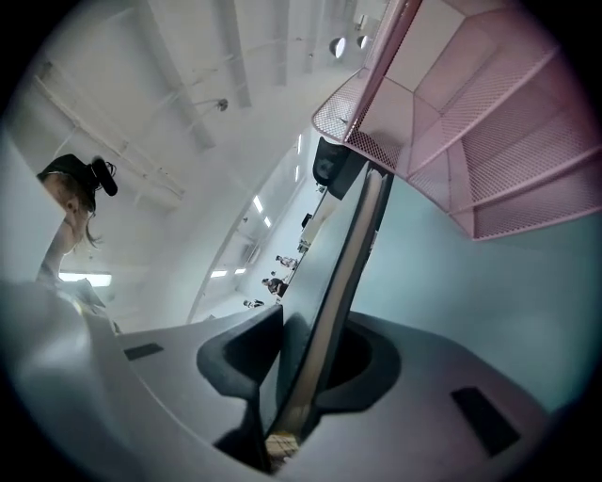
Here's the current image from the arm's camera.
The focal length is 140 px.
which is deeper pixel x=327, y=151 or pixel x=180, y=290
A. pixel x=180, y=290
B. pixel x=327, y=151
A
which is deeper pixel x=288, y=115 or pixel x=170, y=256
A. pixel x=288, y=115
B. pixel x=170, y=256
A
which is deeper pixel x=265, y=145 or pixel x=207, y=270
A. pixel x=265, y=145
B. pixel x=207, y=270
A
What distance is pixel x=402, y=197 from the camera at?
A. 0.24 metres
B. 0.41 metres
B
